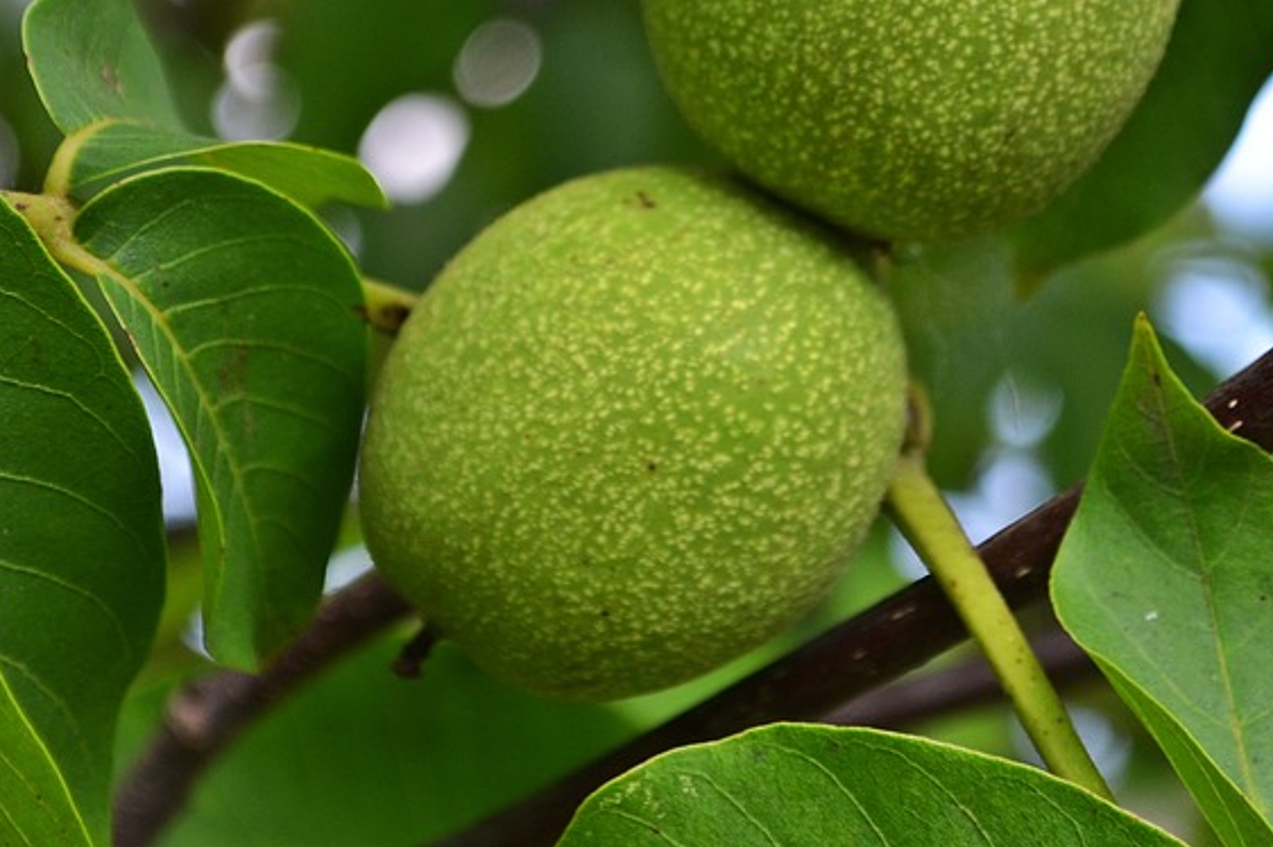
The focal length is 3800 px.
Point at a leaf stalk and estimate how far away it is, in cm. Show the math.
Position in the image: (990, 623)
Opposite edges: (898, 465), (1108, 800)
Span in pixels = sqrt((1108 - 898)^2 + (800 - 465)^2) = 395 px
Real span: about 3.2 cm
Depth = focal length * real span / span in pixels = 3800 * 3.2 / 395 = 30.8 cm
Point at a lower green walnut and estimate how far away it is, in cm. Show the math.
Position in the image: (630, 433)
Opposite edges: (415, 601), (857, 259)
Span in pixels = sqrt((857 - 415)^2 + (601 - 259)^2) = 559 px
Real span: about 4.6 cm
Depth = focal length * real span / span in pixels = 3800 * 4.6 / 559 = 31.3 cm
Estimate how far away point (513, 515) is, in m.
0.312
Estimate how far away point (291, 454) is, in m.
0.318
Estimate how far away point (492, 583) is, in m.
0.314
